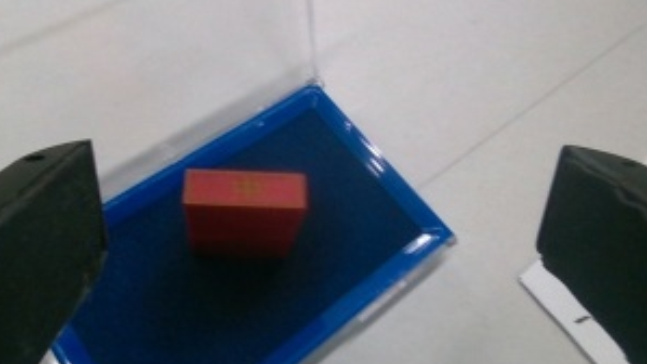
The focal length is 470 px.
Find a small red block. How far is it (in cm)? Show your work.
Location: (245, 209)
Edges: (185, 213), (306, 213)
Size in the image = 306 - 185 = 121 px
Physical size ≈ 3.3 cm
Distance from the camera = focal length * physical size / size in the image = 470 * 3.3 / 121 = 12.8 cm
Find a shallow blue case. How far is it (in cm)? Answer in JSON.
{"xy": [265, 313], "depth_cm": 15.5}
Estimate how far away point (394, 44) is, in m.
0.231
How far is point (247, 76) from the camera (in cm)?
21.2
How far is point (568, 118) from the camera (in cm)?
22.4
